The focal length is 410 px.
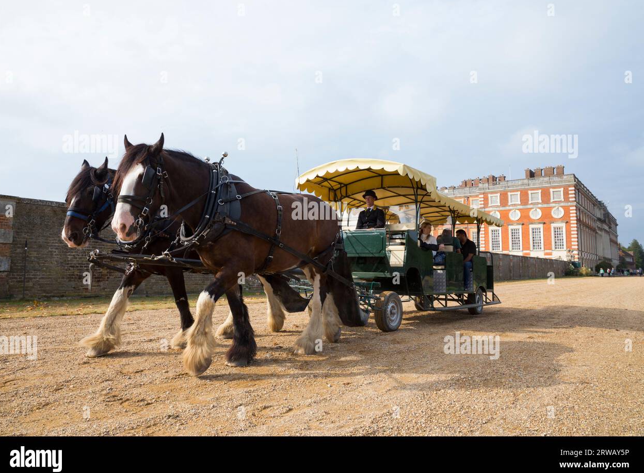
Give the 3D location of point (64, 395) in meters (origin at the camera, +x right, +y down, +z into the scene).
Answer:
(-2.24, 1.39, 3.57)

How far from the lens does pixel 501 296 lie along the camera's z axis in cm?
1566

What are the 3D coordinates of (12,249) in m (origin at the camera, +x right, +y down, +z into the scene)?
(-8.40, 0.35, 11.10)

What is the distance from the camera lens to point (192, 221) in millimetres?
4304

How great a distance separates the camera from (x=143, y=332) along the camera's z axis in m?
6.68

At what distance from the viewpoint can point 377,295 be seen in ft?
23.2

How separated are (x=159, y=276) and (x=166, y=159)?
1081 cm

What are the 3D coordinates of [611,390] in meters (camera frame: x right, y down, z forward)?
(2.63, 1.40, 3.75)

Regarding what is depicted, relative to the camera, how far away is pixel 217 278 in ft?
13.9

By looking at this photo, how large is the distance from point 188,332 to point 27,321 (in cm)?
550

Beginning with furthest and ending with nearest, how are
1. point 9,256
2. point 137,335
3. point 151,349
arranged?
point 9,256
point 137,335
point 151,349

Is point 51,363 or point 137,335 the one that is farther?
point 137,335

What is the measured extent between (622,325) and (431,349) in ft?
16.0

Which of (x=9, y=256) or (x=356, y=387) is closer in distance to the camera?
(x=356, y=387)

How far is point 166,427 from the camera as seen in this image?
9.51 feet

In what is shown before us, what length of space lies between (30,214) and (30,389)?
387 inches

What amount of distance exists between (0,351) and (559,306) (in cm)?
1232

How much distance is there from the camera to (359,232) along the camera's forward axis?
300 inches

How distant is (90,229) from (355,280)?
4468 millimetres

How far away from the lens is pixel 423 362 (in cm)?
485

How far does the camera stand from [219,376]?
4.20 metres

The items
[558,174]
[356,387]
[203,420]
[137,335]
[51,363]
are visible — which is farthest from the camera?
[558,174]

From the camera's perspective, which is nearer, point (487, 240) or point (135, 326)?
point (135, 326)
